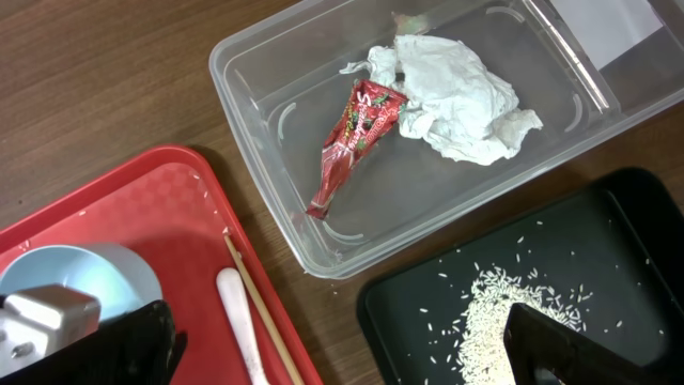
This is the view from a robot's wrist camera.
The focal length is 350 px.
Euclidean distance to the white tissue located at <462, 113> from fingertips - 226 mm
Euclidean distance to the red snack wrapper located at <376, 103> from fingertips - 252 mm
Euclidean distance to the black tray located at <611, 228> from fingertips - 329 mm
